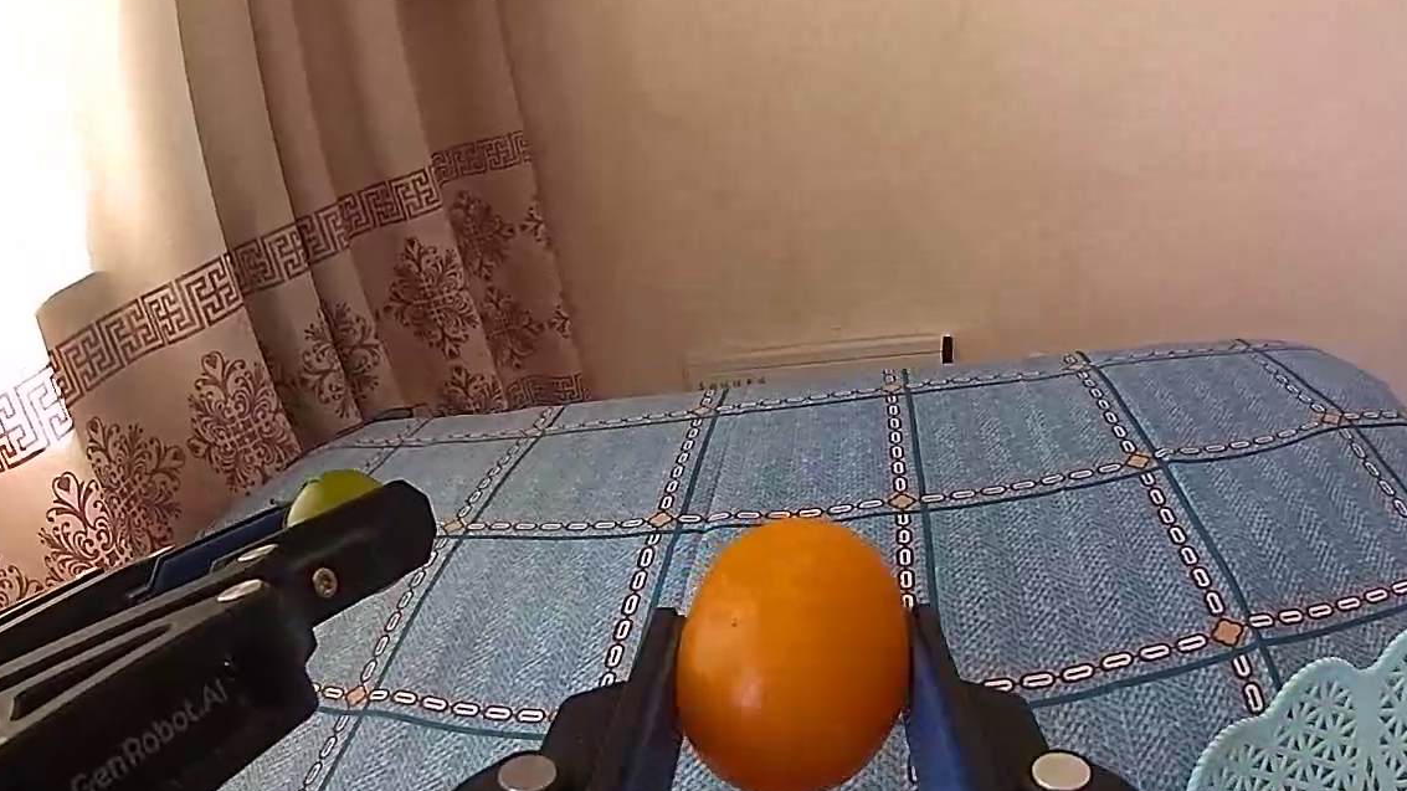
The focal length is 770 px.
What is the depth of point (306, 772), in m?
0.262
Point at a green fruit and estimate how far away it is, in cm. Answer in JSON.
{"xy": [342, 484], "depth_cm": 14.4}
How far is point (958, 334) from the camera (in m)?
1.151
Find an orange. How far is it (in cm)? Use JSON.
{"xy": [797, 642], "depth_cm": 9.8}
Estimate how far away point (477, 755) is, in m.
0.276
